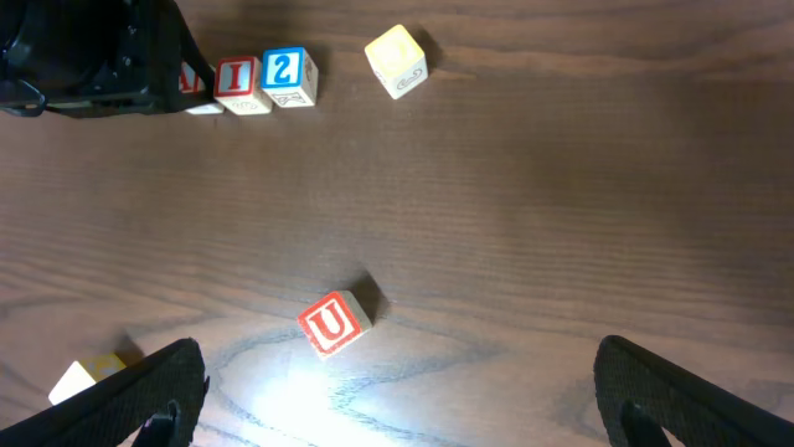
Measured across, the white block near (238, 93) comes to 0.03 metres.
The distance from the camera to the pale block near (89, 370) is 0.27 metres.
The direct distance between the pale block near (89, 370) and the white block near (238, 93) works out to 0.21 metres.
